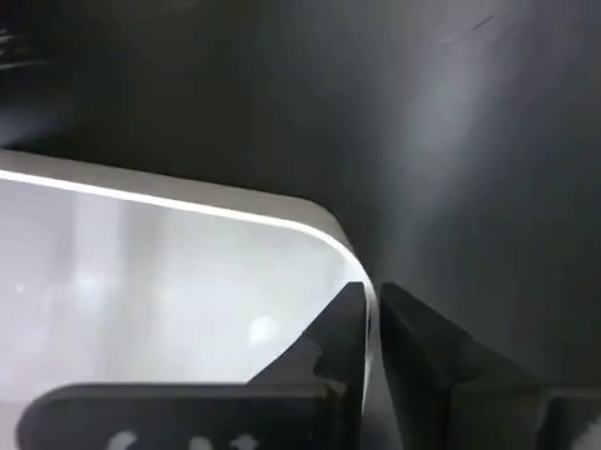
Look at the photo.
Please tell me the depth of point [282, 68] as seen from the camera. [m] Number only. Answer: 0.173
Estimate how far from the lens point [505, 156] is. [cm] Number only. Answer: 17.0
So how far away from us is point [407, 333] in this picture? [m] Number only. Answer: 0.074
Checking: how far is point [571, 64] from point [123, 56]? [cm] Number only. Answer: 19.0
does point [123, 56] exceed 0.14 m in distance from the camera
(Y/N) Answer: Y.
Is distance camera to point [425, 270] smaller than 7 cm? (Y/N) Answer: N.
